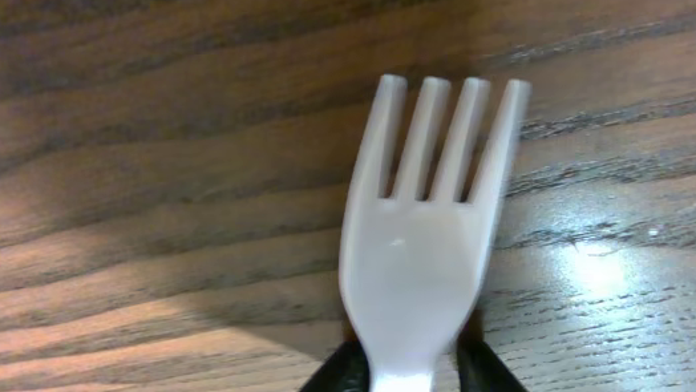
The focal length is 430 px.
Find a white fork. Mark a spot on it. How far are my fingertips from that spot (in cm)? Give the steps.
Where the fingertips would meet: at (403, 361), depth ≈ 9.5 cm
White fork: at (415, 242), depth ≈ 7.6 cm
Forward = object depth − fingertip depth = 7.6 − 9.5 = -1.9 cm
Right of the fingertips ≈ 0.2 cm
Down from the fingertips ≈ -2.8 cm
Straight-line distance = √(forward² + right² + down²) = √((-1.9)² + 0.2² + (-2.8)²) = 3.4 cm
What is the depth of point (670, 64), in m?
0.065
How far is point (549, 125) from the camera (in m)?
0.070
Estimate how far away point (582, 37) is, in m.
0.063
